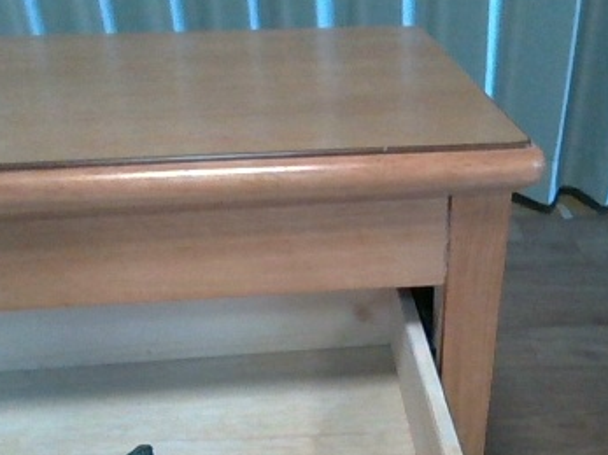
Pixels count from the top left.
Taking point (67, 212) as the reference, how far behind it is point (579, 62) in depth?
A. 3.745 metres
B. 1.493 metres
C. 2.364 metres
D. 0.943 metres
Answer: D.
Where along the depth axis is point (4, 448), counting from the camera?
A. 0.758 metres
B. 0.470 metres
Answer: B.
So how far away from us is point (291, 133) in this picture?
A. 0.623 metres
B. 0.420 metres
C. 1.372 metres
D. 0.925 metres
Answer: B.
